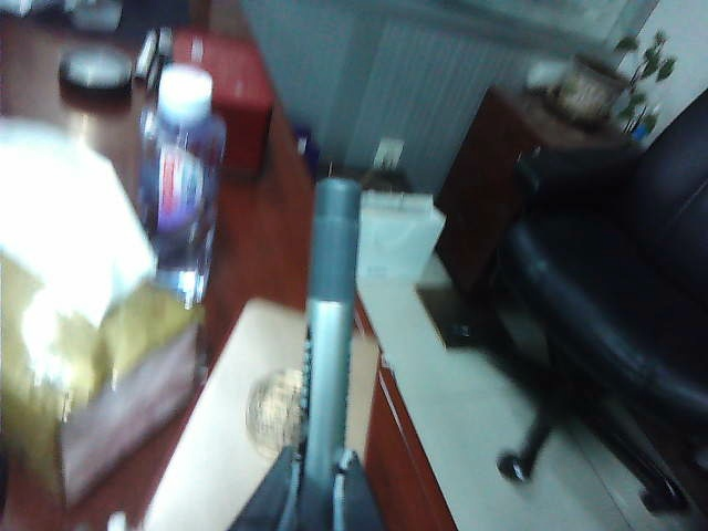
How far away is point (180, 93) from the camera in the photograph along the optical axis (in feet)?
1.055

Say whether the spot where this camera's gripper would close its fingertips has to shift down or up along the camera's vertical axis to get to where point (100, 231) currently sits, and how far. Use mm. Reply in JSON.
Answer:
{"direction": "up", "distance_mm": 58}

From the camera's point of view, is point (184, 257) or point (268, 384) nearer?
point (268, 384)

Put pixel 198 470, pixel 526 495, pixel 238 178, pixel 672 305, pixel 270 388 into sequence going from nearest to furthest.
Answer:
pixel 198 470, pixel 270 388, pixel 238 178, pixel 672 305, pixel 526 495

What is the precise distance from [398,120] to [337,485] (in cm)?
157.9

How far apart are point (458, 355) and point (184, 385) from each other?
49.46 inches

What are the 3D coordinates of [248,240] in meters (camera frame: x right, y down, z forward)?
(-0.118, -0.027, 0.513)

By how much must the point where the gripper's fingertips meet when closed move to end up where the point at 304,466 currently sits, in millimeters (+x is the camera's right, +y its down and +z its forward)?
(-1, -2, -5)

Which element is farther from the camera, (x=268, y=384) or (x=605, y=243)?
(x=605, y=243)

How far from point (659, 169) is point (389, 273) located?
83.1 centimetres

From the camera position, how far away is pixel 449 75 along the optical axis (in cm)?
152.4

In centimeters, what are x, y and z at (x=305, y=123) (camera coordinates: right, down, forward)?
(-17.1, -42.7, 149.4)

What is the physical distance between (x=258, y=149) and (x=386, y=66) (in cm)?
100.5

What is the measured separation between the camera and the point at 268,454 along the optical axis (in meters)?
0.253

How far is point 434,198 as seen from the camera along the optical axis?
1837 millimetres

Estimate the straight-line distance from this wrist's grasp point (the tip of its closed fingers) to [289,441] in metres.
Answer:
0.172

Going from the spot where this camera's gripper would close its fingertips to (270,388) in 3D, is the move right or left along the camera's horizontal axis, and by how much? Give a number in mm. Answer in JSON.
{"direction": "left", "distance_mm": 42}

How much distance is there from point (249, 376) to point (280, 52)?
4.053 feet

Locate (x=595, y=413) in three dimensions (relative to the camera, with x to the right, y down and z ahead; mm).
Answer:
(655, 413, 1423)

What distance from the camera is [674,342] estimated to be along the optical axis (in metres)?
1.004

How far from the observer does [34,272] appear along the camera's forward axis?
0.290 metres

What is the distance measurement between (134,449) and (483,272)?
139.2 cm

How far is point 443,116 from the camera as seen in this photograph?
161.6 cm

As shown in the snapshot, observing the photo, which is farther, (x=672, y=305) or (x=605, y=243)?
(x=605, y=243)

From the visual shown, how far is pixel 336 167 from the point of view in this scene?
1.620 meters

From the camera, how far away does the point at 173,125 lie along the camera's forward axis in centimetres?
33.0

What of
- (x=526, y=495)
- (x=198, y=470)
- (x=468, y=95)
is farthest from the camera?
(x=468, y=95)
